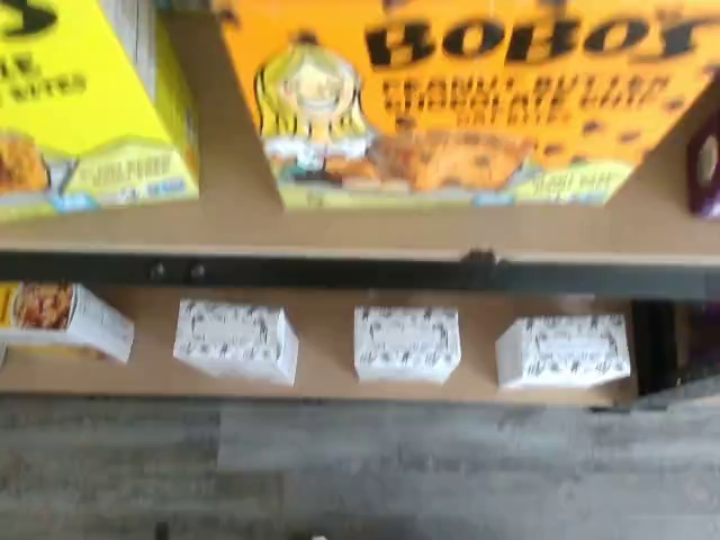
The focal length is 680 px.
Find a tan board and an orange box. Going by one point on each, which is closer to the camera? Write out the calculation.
Tan board: pixel (321, 314), depth ≈ 97.9 cm
Orange box: pixel (411, 101), depth ≈ 23.0 cm
Comparison: 23.0 < 97.9
Closer to the camera: orange box
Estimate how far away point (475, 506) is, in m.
0.968
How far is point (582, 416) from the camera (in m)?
0.998
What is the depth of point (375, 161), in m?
0.273
